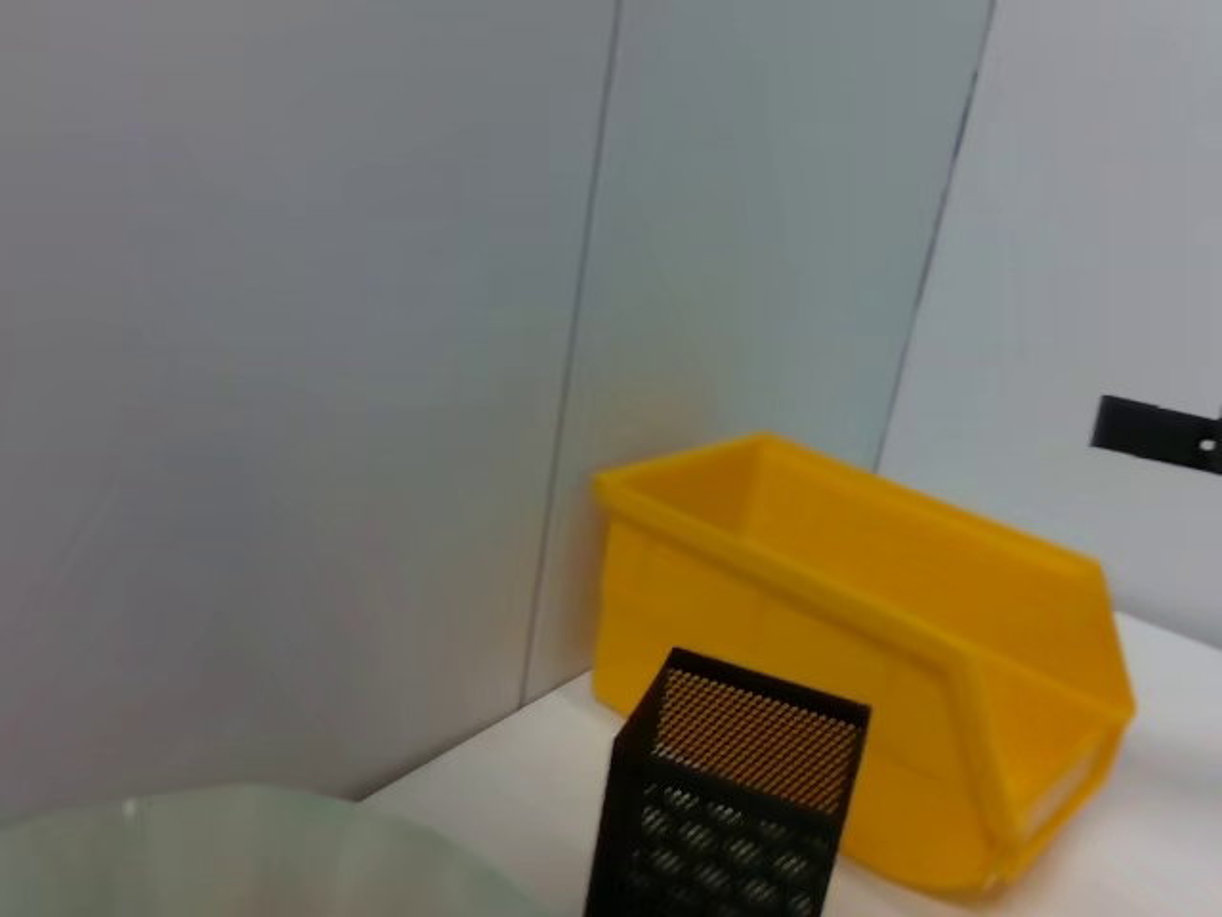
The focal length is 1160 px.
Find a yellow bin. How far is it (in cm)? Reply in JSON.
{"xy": [858, 648], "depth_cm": 45.8}
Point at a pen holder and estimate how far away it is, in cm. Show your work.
Position in the image: (736, 791)
Edges: (608, 776), (840, 834)
Span in the image = √((840 − 608)² + (834 − 776)²) = 239 px
Real span ≈ 6.9 cm
Depth = focal length × real span / span in the image = 1160 × 6.9 / 239 = 33.5 cm
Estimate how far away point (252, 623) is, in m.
0.398
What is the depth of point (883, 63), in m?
0.642
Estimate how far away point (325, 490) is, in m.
0.404
